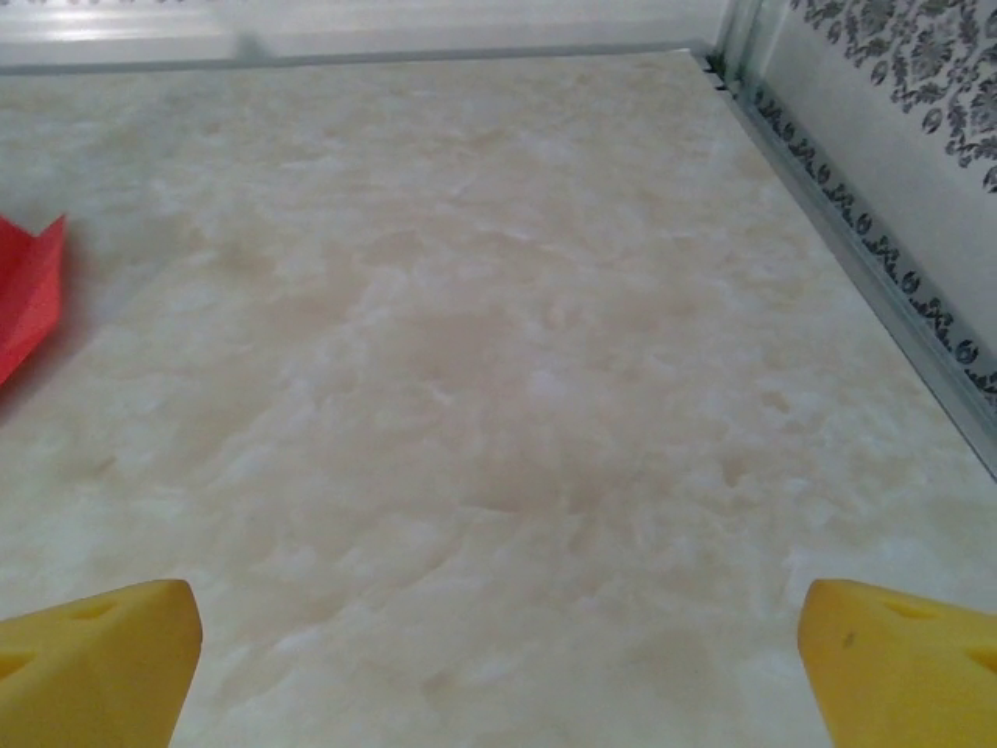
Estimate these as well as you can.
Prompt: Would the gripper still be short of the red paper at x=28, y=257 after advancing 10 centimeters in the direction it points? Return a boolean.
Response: true

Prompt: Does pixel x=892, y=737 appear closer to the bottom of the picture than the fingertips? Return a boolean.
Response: true

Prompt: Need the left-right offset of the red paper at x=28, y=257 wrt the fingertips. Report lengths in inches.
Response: left by 9.8 inches

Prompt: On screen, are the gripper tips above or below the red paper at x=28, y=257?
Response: below

